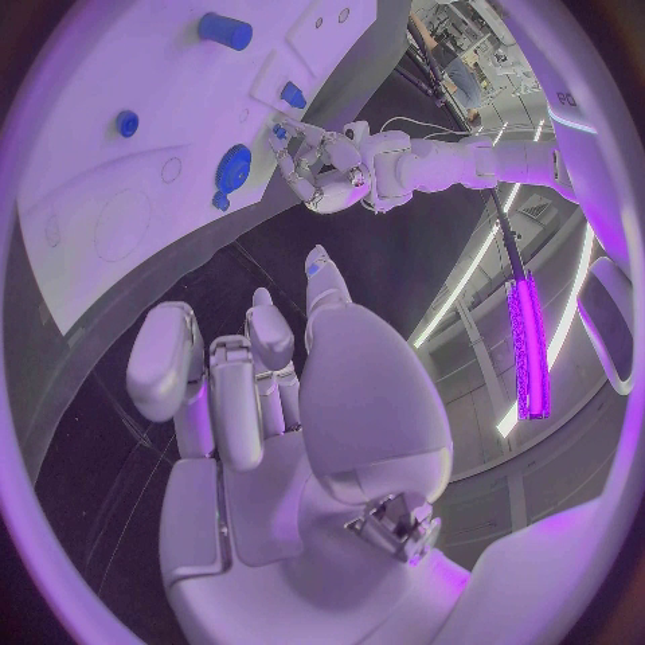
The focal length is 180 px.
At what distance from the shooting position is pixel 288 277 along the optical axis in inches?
39.71

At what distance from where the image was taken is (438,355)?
2.530 m

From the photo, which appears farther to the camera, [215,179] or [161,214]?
[215,179]

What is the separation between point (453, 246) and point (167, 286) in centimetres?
136.7

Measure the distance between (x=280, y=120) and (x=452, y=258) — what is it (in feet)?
3.989

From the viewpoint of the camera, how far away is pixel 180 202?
0.164 metres

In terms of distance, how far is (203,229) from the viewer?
0.830 ft

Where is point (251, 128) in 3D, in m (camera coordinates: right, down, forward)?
(-0.087, -0.210, 0.183)

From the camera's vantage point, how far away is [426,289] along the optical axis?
1.067 meters

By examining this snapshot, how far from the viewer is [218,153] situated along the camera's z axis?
167 mm

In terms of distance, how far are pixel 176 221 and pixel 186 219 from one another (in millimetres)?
18

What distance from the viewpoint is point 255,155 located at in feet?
0.786

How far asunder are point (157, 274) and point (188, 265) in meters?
0.072

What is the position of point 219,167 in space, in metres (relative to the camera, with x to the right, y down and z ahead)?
(-0.125, -0.161, 0.183)

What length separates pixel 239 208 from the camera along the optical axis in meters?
0.320

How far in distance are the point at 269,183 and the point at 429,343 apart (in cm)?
321.8

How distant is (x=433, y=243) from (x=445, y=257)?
142 mm

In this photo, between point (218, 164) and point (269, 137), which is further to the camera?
point (269, 137)

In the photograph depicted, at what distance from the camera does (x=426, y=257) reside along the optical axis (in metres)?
0.963

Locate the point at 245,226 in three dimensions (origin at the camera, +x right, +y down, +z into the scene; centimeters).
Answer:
(-17.7, -19.0, 40.9)
